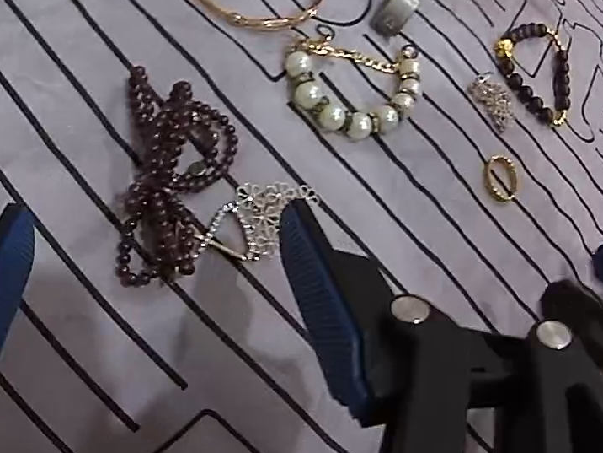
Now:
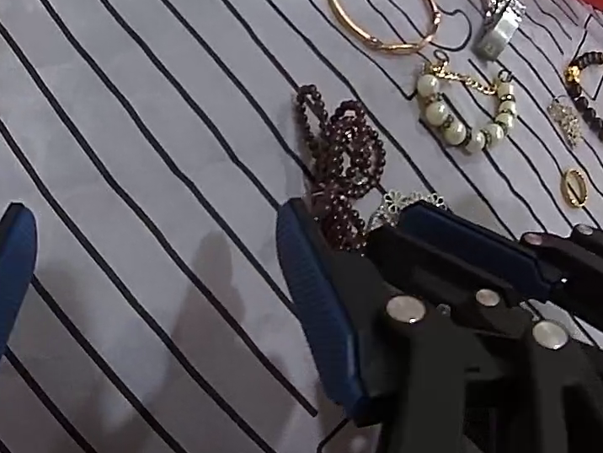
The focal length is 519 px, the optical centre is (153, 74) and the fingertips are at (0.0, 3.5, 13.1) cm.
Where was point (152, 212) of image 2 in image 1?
out of view
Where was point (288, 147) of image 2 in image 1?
[117, 133]
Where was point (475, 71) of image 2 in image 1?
[372, 47]
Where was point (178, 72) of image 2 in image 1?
out of view
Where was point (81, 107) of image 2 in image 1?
out of view
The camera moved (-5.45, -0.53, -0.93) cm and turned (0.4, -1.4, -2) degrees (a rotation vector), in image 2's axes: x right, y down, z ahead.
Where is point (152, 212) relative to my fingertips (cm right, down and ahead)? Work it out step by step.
Same point in image 1: out of view, so can't triangulate
Depth by eye ≈ 15.0 cm
Right of the camera = (x − centre x) × depth / focal length = (152 − 153) × 15.0 / 519 = 0.0 cm
Down from the camera = (y − centre y) × depth / focal length = (212 − 74) × 15.0 / 519 = 4.0 cm
Offset = (right, down, depth) − fingertips = (0.0, 4.0, 15.0) − (0.0, 3.5, 13.1) = (0.0, 0.5, 1.9) cm
Between the fingers? no
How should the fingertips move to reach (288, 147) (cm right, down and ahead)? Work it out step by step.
Same point in image 1: (117, 133)
Lens distortion: small
Corrected for the turn = (117, 133) rotated by (-0.4, 1.4, 2) degrees = (128, 136)
Shift in x = 128 − 288 = -160 px
Pixels from centre = 128 − 153 = -25 px
Depth = (focal length × move right − pixels from centre × move ahead) / shift = (519 × (-5.45) − (-25) × (-0.93)) / (-160) = (-2828.55 − 23.25) / (-160) = -2851.8 / (-160) = 17.8 cm
Right of the camera ≈ 4.8 cm
Down from the camera ≈ 2.6 cm
Offset = (right, down, depth) − fingertips = (4.8, 2.6, 17.8) − (0.0, 3.5, 13.1) = (4.8, -0.9, 4.7) cm
Between the fingers? no
